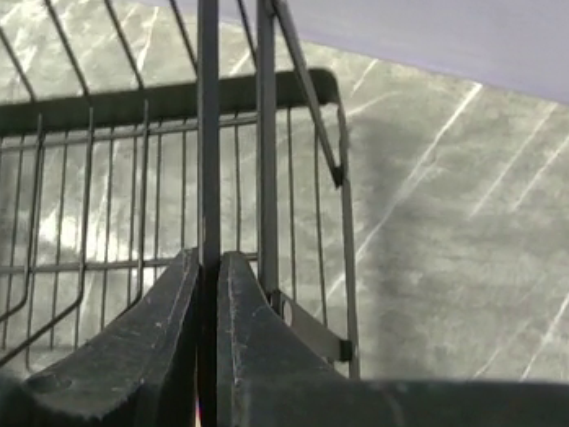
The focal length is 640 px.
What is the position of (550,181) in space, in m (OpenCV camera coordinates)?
(0.158, -0.019, 0.394)

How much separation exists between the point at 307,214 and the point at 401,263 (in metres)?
0.067

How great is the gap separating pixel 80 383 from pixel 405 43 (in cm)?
36.8

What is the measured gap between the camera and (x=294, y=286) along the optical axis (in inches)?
16.04

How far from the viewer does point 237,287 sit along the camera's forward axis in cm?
11.7

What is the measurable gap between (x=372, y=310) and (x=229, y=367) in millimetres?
321

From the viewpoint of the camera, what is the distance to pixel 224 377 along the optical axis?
80 millimetres

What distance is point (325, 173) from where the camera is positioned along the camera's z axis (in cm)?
42.1

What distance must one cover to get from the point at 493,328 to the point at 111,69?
12.55 inches

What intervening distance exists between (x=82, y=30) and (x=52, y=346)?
24.2cm

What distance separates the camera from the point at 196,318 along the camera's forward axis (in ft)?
0.370

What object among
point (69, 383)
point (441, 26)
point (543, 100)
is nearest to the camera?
point (69, 383)

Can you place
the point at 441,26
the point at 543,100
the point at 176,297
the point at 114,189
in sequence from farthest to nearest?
1. the point at 114,189
2. the point at 543,100
3. the point at 441,26
4. the point at 176,297

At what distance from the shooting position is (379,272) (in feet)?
1.313

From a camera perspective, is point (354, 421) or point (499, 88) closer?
point (354, 421)

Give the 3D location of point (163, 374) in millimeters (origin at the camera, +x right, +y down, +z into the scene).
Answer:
(-15, 20, 78)

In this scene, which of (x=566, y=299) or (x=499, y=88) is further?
(x=499, y=88)

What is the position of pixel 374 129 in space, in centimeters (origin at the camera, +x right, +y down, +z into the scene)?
(5.8, -5.5, 42.2)

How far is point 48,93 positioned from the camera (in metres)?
0.480

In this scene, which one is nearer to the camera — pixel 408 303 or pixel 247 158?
pixel 408 303

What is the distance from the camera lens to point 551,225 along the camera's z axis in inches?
15.26

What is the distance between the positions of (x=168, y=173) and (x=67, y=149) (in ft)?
0.276

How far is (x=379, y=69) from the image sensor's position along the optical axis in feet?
1.417
